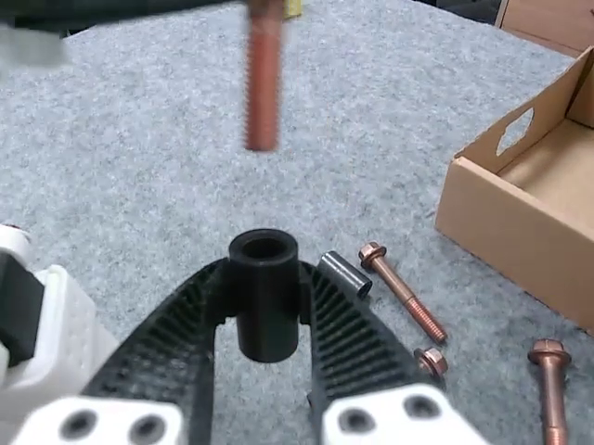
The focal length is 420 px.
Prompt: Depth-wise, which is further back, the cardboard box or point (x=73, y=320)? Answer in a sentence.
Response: Out of the cardboard box and point (x=73, y=320), the one further from the camera is the cardboard box.

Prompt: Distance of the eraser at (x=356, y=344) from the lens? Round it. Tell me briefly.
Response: I don't see an eraser.

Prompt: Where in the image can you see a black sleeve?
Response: (x=264, y=297)

